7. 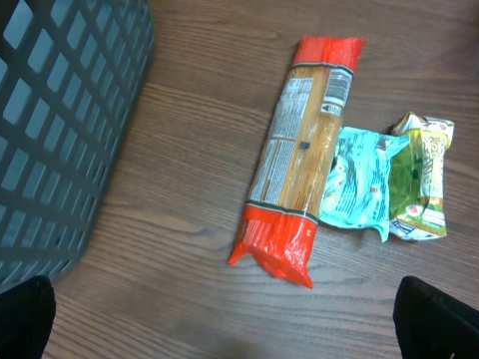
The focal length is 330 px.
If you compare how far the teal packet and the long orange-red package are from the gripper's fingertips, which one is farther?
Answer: The teal packet
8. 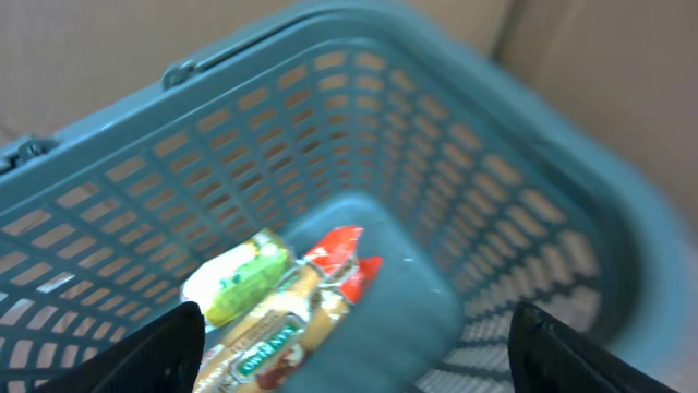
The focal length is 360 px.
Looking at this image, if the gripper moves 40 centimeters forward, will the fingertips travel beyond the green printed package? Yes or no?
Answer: Yes
